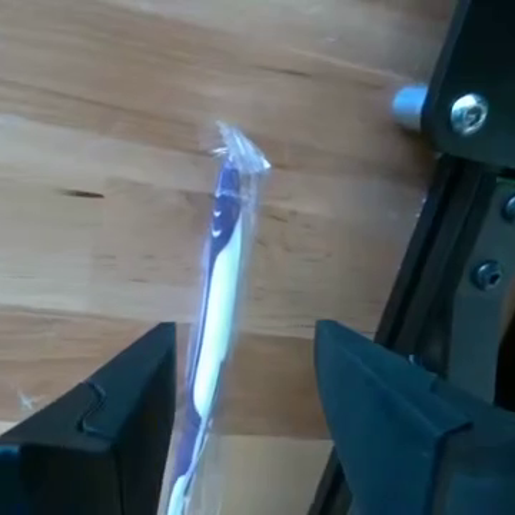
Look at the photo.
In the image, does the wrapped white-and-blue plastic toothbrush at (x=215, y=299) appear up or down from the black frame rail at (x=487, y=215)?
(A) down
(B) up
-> (A)
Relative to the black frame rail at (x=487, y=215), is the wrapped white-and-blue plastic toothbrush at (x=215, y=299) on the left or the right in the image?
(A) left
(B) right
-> (A)
